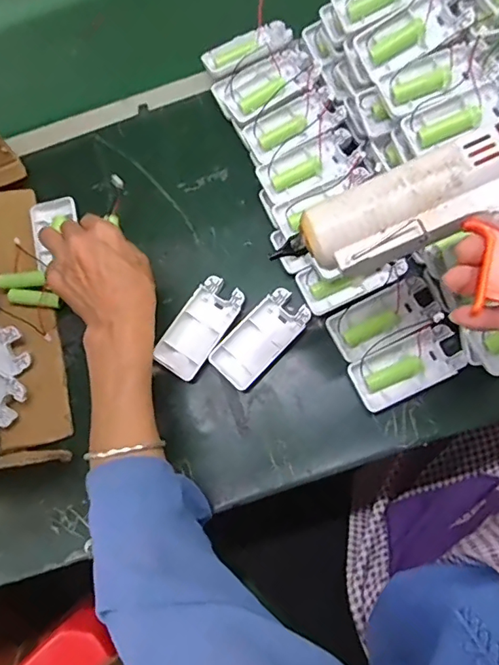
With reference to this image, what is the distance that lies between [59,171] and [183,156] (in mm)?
133

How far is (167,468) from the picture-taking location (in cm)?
36.3

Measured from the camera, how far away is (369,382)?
0.423 metres

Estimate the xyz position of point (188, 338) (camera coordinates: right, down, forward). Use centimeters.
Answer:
(-5.6, 0.5, 45.0)

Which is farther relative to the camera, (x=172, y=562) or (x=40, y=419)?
(x=40, y=419)

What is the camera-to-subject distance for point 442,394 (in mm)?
417

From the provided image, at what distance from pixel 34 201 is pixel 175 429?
0.285 meters

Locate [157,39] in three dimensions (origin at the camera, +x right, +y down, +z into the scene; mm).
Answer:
(-117, -373, 624)

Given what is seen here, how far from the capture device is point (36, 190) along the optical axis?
1.688 ft

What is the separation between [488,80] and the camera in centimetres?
39.4

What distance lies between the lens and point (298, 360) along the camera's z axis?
0.440m

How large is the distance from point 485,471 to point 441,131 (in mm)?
408

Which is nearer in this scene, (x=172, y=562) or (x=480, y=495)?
(x=172, y=562)

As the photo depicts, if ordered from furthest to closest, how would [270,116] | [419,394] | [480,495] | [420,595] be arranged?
[480,495], [270,116], [419,394], [420,595]

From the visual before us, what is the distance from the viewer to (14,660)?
0.877 meters

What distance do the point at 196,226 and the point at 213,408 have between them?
182 millimetres

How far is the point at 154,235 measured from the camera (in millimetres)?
491

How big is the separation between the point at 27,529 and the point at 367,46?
1.702ft

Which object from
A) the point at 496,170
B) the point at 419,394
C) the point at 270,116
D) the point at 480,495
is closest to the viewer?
the point at 496,170

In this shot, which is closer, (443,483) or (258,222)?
(258,222)

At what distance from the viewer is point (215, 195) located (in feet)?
1.614

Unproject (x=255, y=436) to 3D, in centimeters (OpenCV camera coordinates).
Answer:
(0.5, 9.2, 43.1)

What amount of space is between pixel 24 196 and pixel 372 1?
38.5cm
